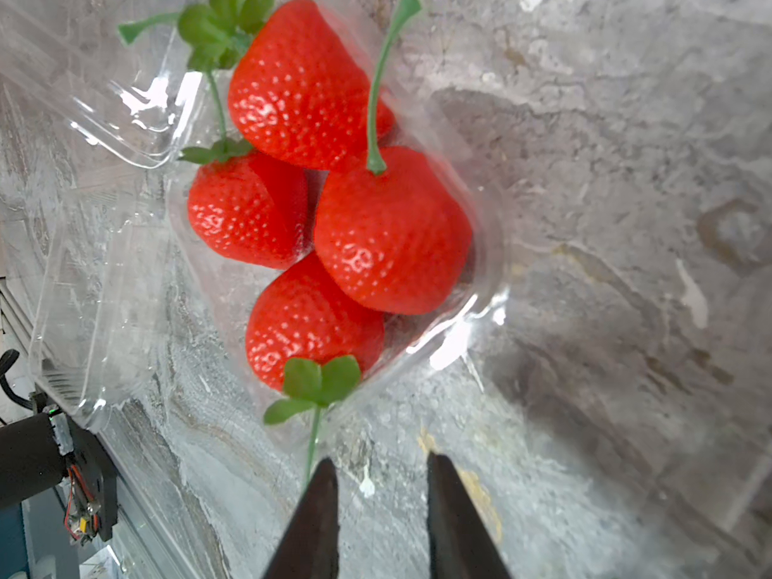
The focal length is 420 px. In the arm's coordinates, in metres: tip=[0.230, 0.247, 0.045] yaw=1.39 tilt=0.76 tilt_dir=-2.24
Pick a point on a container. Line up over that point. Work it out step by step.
Container: at (430, 338)
Going straight down, the gripper lands at: (466, 418)
Error right in the image ≈ -0.013 m
Error up in the image ≈ 0.019 m
Image right, in the arm's axes = (cos(yaw), sin(yaw)) = (cos(1.39), sin(1.39)) = (0.180, 0.984)
Image up, in the arm's axes = (-sin(yaw), cos(yaw)) = (-0.984, 0.180)
Move = error right × image right + error up × image up = -0.013 × (0.180, 0.984) + 0.019 × (-0.984, 0.180) = (-0.021, -0.009) m
Goal = tip + move = (0.230, 0.247) + (-0.021, -0.009) = (0.209, 0.238) m
Length of the move = √((-0.021)² + (-0.009)²) = 0.023 m
Already lined up (within 0.02 m)? 0.023 ≥ 0.02, so no
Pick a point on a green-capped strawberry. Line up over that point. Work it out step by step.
Green-capped strawberry: at (392, 225)
Going straight down, the gripper lands at: (466, 418)
Error right in the image ≈ -0.005 m
Error up in the image ≈ 0.053 m
Image right, in the arm's axes = (cos(yaw), sin(yaw)) = (cos(1.39), sin(1.39)) = (0.180, 0.984)
Image up, in the arm's axes = (-sin(yaw), cos(yaw)) = (-0.984, 0.180)
Move = error right × image right + error up × image up = -0.005 × (0.180, 0.984) + 0.053 × (-0.984, 0.180) = (-0.053, 0.005) m
Goal = tip + move = (0.230, 0.247) + (-0.053, 0.005) = (0.177, 0.252) m
Length of the move = √((-0.053)² + 0.005²) = 0.053 m
Already lined up (within 0.02 m)? 0.053 ≥ 0.02, so no
